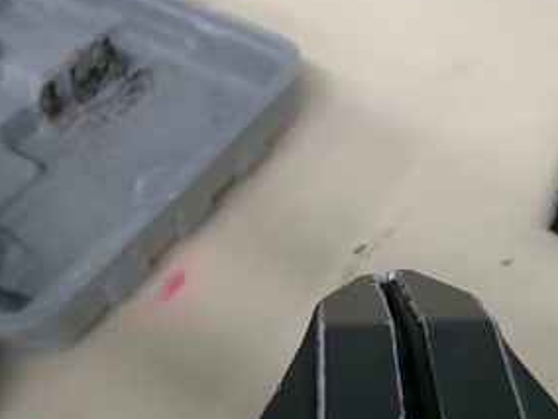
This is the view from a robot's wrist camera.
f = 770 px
(1) how far away is the spot at pixel (x=0, y=199) from the camera in this shot
Answer in cm. No need to be exact. Don't use digits.
Solution: Twenty-one centimetres.
(2) Depth estimate for the spot at pixel (x=299, y=183), please. Answer in cm. No need to be exact. Don't use digits.
Solution: Twenty-one centimetres.
(3) Depth reading at the spot at pixel (x=323, y=364)? Answer in cm. No need to be exact. Don't use digits.
Solution: Seven centimetres.
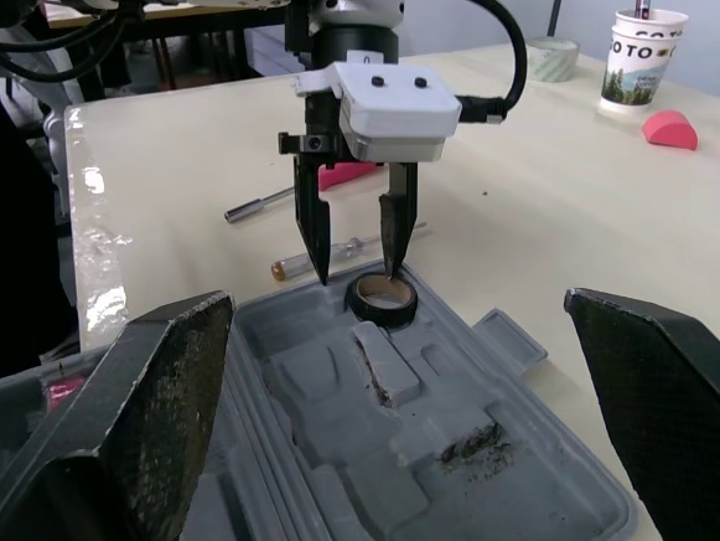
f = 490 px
(4) how far away is the spot at pixel (x=259, y=315) from the camera in this shot
Answer in cm. No need to be exact. Don't use digits.
Solution: Twenty-eight centimetres.
(5) Depth estimate for the spot at pixel (x=330, y=359), please. Answer in cm. No need to be exact. Don't use digits.
Solution: Twenty-six centimetres.
(6) Depth reading at the spot at pixel (x=211, y=496)? Answer in cm. No need to be exact. Don't use digits.
Solution: Twenty centimetres.
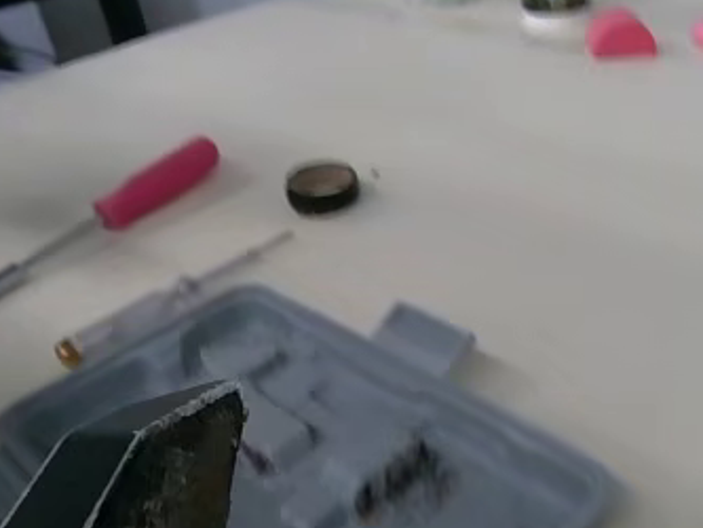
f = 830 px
(7) how far away is the spot at pixel (x=174, y=491) from the camera in this shot
Answer in cm. No need to be exact. Don't use digits.
Solution: Eight centimetres.
(8) Depth estimate for the spot at pixel (x=389, y=315), please. Answer in cm. No need to be exact. Don't use digits.
Solution: Thirty-two centimetres.
(9) Depth reading at the spot at pixel (x=193, y=400)? Answer in cm. No need to be exact. Don't use digits.
Solution: Eight centimetres.
